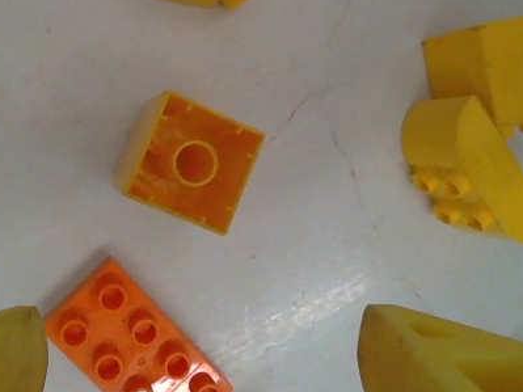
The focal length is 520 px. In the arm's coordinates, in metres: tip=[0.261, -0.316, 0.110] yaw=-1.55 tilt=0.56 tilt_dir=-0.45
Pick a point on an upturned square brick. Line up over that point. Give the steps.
Upturned square brick: pixel (193, 161)
Spot straight below the gripper: (131, 253)
Gap right in the image ≈ 0.013 m
Gap up in the image ≈ 0.032 m
Image right, in the arm's axes = (cos(yaw), sin(yaw)) = (cos(-1.55), sin(-1.55)) = (0.021, -1.000)
Image up, in the arm's axes = (-sin(yaw), cos(yaw)) = (1.000, 0.021)
Move = gap right × image right + gap up × image up = 0.013 × (0.021, -1.000) + 0.032 × (1.000, 0.021) = (0.032, -0.012) m
Goal = tip + move = (0.261, -0.316) + (0.032, -0.012) = (0.293, -0.328) m
Distance to move = √(0.032² + (-0.012)²) = 0.034 m
Already lined up (within 0.02 m)? 0.034 ≥ 0.02, so no
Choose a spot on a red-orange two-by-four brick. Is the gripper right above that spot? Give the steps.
Red-orange two-by-four brick: pixel (140, 345)
Spot straight below the gripper: (131, 253)
Gap right in the image ≈ 0.000 m
Gap up in the image ≈ -0.028 m
Image right, in the arm's axes = (cos(yaw), sin(yaw)) = (cos(-1.55), sin(-1.55)) = (0.021, -1.000)
Image up, in the arm's axes = (-sin(yaw), cos(yaw)) = (1.000, 0.021)
Move = gap right × image right + gap up × image up = 0.000 × (0.021, -1.000) + (-0.028) × (1.000, 0.021) = (-0.028, -0.001) m
Goal = tip + move = (0.261, -0.316) + (-0.028, -0.001) = (0.233, -0.317) m
Distance to move = √((-0.028)² + (-0.001)²) = 0.028 m
Lined up (within 0.02 m)? 0.028 ≥ 0.02, so no
